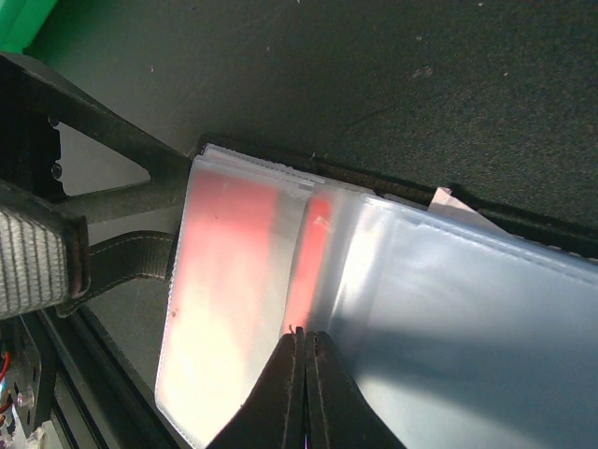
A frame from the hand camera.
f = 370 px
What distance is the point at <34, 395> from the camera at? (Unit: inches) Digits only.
9.7

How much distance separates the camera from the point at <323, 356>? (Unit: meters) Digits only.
0.077

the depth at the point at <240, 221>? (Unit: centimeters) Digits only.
10.8

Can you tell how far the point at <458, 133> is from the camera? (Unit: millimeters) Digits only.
78

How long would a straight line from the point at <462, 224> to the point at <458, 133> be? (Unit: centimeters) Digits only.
2.0

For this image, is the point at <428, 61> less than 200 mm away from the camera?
Yes

